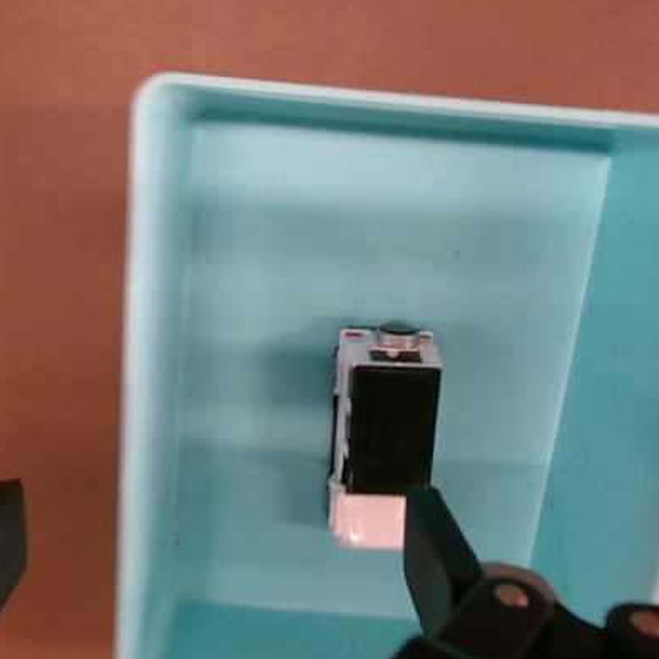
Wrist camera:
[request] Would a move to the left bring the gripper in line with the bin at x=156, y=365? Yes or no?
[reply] Yes.
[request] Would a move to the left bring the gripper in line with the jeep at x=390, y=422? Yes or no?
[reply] No.
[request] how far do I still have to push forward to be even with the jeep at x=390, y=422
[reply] ~14.7 centimeters.
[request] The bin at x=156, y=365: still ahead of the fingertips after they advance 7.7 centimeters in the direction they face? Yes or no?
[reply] Yes.
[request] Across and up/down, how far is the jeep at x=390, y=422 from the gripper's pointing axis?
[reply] 7.4 centimeters to the right and 3.3 centimeters down.
